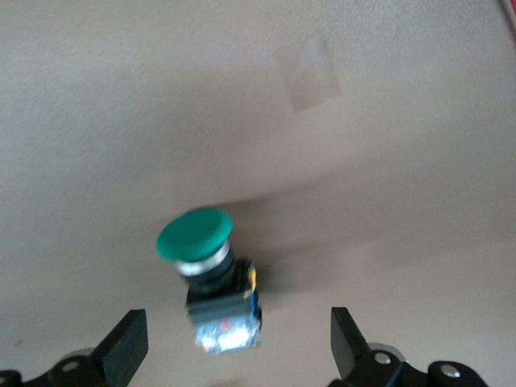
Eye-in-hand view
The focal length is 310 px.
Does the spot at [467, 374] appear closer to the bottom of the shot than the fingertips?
Yes.
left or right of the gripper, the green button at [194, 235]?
Left.
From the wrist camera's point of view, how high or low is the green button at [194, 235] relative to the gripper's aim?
1.7 inches up.
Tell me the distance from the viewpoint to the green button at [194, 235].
6.1 inches.
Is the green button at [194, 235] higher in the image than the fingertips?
Yes.
